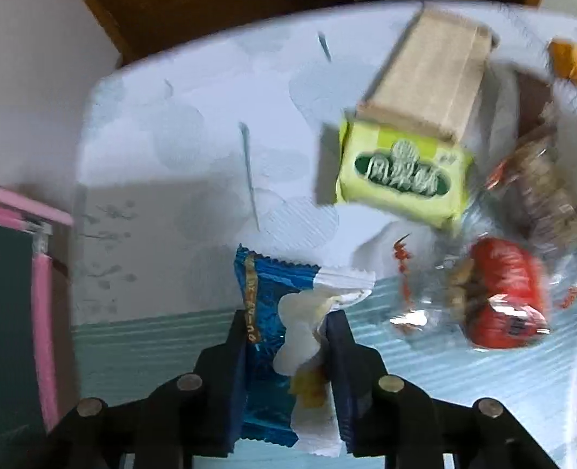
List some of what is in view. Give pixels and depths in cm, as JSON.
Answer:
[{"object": "small blue-and-white foil snack packet", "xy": [280, 347], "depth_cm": 10.2}]

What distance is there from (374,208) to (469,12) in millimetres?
201

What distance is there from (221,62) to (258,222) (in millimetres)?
123

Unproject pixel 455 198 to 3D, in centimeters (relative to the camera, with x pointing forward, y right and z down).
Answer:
(13.4, 7.4, -1.6)

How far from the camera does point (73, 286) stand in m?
0.17

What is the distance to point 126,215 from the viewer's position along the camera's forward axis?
0.17 m

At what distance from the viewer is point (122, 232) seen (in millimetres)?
171

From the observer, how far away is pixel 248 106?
0.606ft

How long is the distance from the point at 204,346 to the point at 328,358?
0.07m

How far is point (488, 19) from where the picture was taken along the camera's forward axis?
0.19m

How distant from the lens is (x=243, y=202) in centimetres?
16.6

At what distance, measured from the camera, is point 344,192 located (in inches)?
5.75

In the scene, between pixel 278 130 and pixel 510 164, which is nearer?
pixel 510 164

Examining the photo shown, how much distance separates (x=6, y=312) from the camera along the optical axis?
26.6 centimetres

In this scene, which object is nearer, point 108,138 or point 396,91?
point 396,91

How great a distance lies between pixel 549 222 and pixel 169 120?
217 mm

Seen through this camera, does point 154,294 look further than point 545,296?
Yes

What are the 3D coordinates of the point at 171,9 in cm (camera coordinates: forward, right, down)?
(101.0, -44.6, -87.2)
